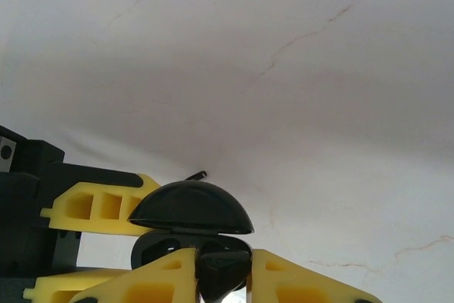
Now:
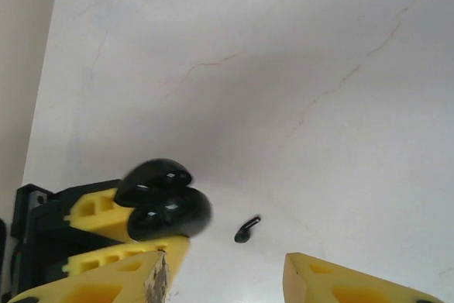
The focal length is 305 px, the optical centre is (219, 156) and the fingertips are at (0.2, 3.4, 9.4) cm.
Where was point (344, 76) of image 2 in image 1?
[330, 16]
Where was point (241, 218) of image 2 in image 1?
[186, 171]
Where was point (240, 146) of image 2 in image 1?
[197, 87]
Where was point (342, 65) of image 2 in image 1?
[330, 3]
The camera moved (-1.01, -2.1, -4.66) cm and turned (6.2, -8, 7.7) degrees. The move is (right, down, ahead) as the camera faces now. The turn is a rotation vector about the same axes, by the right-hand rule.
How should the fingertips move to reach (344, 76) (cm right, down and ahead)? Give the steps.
Match in image 1: (330, 16)
Lens distortion: small
Without the rotation = (330, 16) rotated by (-6.2, 8, -7.7) degrees = (356, 31)
Parallax in y = 31 - 76 = -45 px
Pixels from centre = 31 - 156 = -125 px
Depth = (focal length * move down - pixels from centre * move ahead) / parallax = (305 * (-2.1) - (-125) * (-4.66)) / (-45) = (-640.5 - 582.5) / (-45) = -1223 / (-45) = 27.2 cm
Right of the camera = (x - centre x) * depth / focal length = (344 - 219) * 27.2 / 305 = 11.1 cm
Down from the camera = (y - centre y) * depth / focal length = (76 - 156) * 27.2 / 305 = -7.1 cm
From the fingertips = (right, down, depth) - fingertips = (11.1, -7.1, 27.2) - (0.2, 3.4, 9.4) = (10.9, -10.5, 17.8) cm
Is that point where the fingertips would close? no
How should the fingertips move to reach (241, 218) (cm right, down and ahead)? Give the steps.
Match in image 1: (186, 171)
Lens distortion: small, but there's too little parallax to triangulate reliably
Estimated depth ≈ 31.1 cm
Right of the camera = (x - centre x) * depth / focal length = (241 - 219) * 31.1 / 305 = 2.2 cm
Down from the camera = (y - centre y) * depth / focal length = (218 - 156) * 31.1 / 305 = 6.3 cm
From the fingertips = (right, down, depth) - fingertips = (2.2, 6.3, 31.1) - (0.2, 3.4, 9.4) = (2.0, 2.9, 21.7) cm
Is that point where the fingertips would close? no
